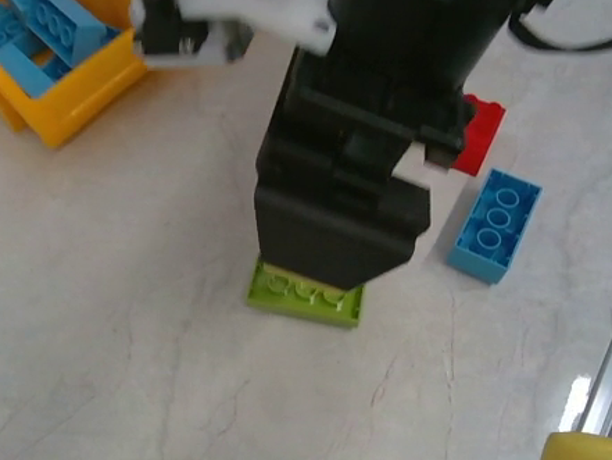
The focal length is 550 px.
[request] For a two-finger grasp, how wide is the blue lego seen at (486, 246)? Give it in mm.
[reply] I'd estimate 31 millimetres.
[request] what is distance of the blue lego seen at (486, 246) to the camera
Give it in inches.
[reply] It's about 11.9 inches away.
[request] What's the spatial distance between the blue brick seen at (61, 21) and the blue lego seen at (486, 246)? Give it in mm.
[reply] That's roughly 310 millimetres.
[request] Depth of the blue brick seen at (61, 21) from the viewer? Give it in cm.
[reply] Somewhere near 36.7 centimetres.
